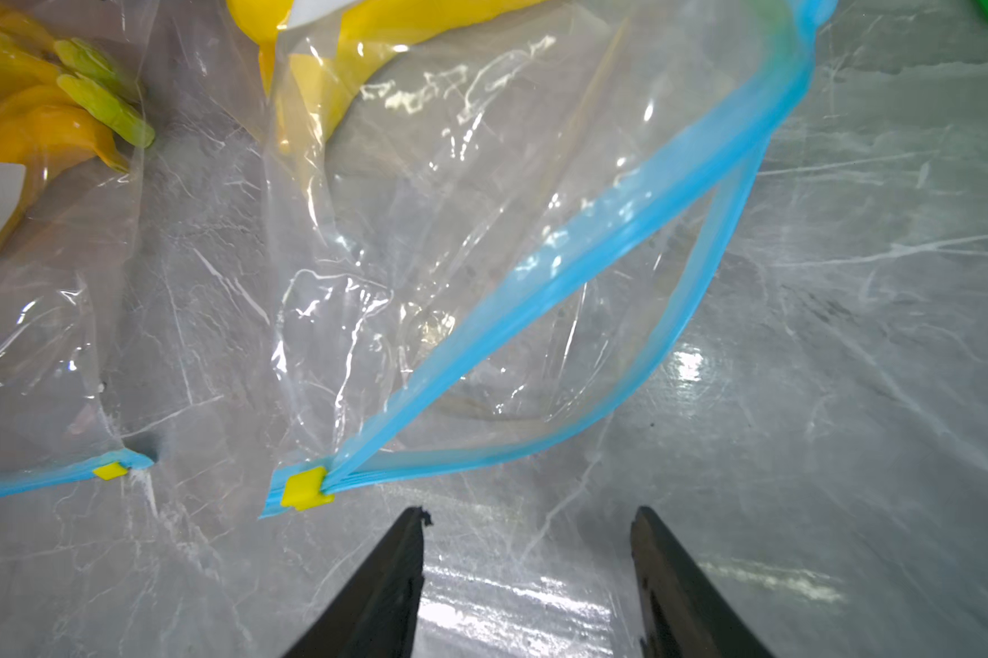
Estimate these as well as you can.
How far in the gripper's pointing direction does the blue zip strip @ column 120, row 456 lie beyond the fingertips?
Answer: 3.1in
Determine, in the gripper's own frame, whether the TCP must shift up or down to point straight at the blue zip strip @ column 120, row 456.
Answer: Down
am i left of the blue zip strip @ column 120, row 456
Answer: No
